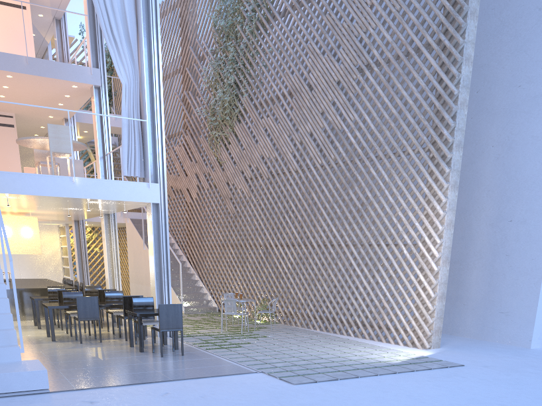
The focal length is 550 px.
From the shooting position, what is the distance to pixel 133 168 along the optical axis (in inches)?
217

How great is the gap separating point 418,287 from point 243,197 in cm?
307

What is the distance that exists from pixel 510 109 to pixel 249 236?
3165 mm

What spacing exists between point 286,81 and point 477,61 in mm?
1926

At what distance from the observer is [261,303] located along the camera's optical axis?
6.86 meters

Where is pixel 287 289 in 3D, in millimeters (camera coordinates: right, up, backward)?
(197, -950, -6668)

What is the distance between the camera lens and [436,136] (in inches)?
202

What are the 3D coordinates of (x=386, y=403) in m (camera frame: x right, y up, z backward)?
(0.66, -1.07, -2.97)

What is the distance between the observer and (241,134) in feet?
24.9

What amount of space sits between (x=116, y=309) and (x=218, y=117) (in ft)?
10.5

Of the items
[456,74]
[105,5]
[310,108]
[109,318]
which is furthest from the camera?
[109,318]

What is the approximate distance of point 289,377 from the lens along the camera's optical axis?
3.58m

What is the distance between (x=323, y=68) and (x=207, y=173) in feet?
8.14

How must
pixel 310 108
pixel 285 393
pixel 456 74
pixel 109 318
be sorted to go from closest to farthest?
1. pixel 285 393
2. pixel 456 74
3. pixel 310 108
4. pixel 109 318

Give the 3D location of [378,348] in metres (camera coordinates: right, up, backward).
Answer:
(0.98, -1.23, -4.91)

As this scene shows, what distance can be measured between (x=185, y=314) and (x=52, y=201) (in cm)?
260

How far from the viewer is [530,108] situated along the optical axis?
18.4 ft

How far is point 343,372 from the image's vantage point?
3.78 m

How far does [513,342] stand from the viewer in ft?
17.2

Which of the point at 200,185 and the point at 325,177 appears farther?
the point at 200,185

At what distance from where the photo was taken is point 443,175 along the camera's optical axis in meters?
5.09

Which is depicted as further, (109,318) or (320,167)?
(109,318)

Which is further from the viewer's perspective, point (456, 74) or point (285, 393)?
point (456, 74)
